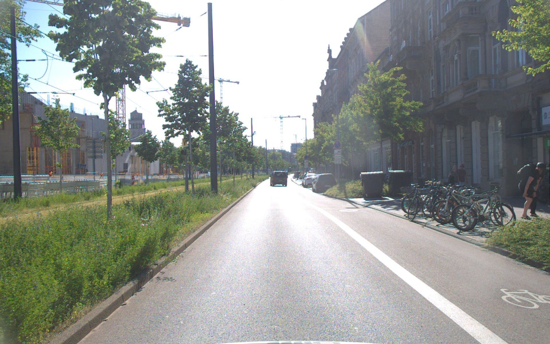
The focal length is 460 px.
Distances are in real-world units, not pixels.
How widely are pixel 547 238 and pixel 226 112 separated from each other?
22509 mm

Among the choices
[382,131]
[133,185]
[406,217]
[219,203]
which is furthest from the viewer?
[133,185]

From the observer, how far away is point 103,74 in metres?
8.52

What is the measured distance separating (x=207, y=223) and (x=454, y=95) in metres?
17.7

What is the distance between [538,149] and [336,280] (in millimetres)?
16197

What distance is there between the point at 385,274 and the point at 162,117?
45.2 feet

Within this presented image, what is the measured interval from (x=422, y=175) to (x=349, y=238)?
26480 millimetres

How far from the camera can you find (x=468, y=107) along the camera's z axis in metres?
24.1

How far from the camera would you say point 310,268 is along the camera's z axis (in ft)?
25.0

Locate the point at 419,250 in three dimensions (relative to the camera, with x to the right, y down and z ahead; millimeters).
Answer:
(2791, 1551, 9221)

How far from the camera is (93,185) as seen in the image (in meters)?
35.2

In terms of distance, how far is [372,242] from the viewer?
34.0 ft

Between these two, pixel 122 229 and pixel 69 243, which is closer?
pixel 69 243

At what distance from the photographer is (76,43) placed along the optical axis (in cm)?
856

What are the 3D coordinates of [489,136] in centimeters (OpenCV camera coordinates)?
(1091, -164, 2400)

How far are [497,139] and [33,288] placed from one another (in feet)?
78.8

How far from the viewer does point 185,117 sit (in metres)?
18.6

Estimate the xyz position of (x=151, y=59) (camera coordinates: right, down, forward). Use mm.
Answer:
(-2581, -2105, 9345)

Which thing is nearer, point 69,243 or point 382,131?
point 69,243

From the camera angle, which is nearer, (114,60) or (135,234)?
(135,234)

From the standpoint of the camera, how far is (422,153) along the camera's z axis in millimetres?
36075

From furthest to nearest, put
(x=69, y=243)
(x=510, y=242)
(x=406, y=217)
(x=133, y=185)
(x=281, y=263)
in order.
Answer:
1. (x=133, y=185)
2. (x=406, y=217)
3. (x=510, y=242)
4. (x=281, y=263)
5. (x=69, y=243)

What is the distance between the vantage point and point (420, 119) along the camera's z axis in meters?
27.5
